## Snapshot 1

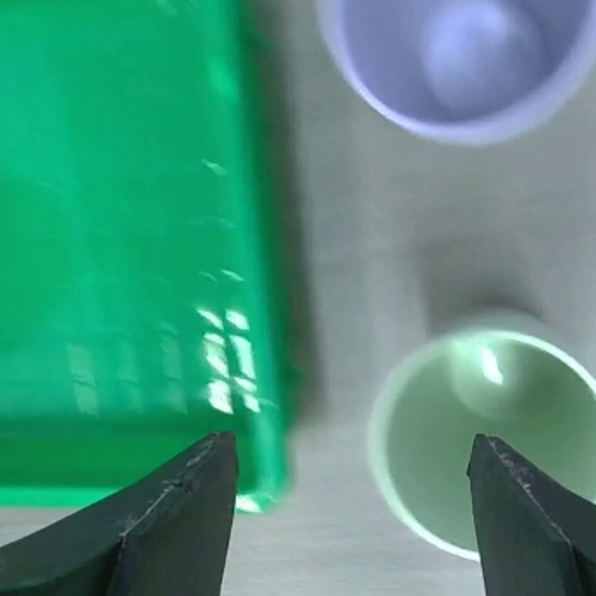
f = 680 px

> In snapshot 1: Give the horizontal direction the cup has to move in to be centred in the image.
left
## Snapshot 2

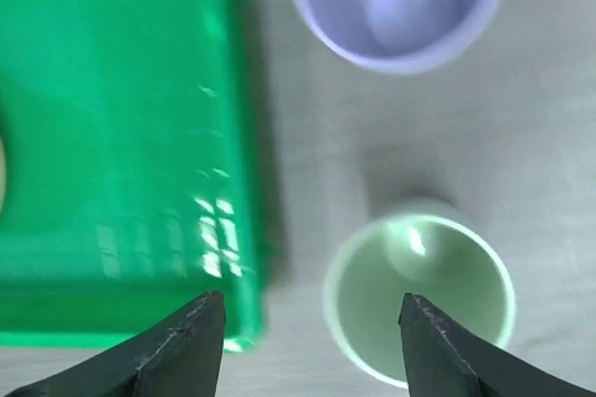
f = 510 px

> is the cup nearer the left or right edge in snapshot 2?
right
